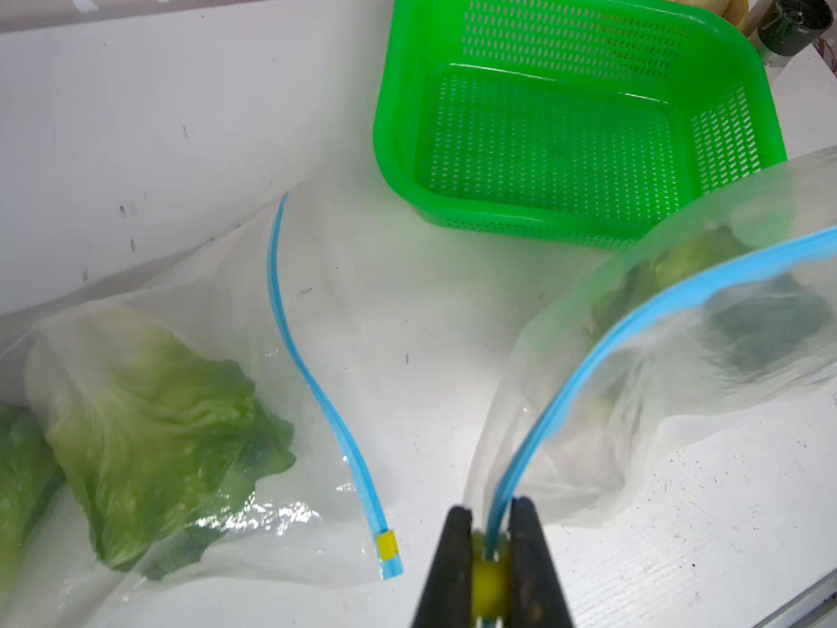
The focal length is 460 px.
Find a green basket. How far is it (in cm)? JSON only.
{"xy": [576, 103], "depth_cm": 53.4}
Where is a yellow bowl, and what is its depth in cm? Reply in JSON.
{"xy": [738, 8], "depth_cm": 56.0}
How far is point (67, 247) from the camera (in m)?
0.39
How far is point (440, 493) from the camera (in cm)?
36.5
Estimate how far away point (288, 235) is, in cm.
42.0
